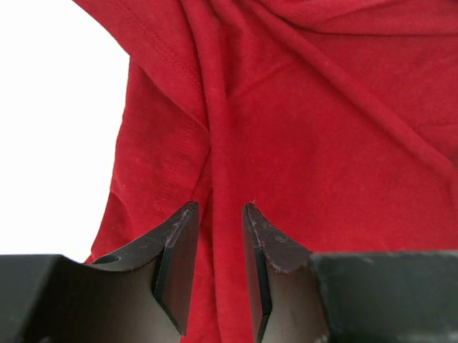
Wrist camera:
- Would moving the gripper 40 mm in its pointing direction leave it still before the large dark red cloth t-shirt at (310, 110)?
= Yes
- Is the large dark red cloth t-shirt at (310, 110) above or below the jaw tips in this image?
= Above
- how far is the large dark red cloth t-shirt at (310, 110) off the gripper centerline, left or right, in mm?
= 64 right
